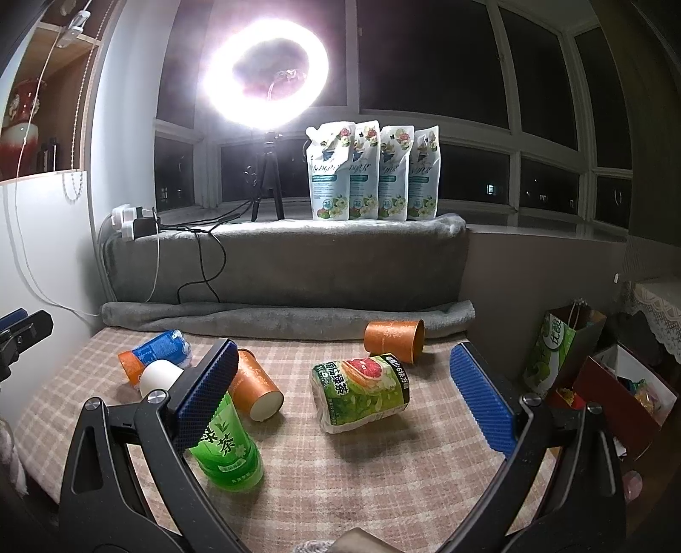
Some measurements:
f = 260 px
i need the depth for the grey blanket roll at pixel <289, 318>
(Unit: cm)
Looks like 45.4cm.

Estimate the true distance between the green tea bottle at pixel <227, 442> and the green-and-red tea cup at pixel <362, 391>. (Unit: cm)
It comes to 14.2cm.

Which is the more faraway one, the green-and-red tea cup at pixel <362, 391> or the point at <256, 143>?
The farther one is the point at <256, 143>.

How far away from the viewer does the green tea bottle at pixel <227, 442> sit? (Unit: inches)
Roughly 6.5in.

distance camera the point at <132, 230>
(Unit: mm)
Depth: 433mm.

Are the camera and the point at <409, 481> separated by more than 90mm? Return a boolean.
True

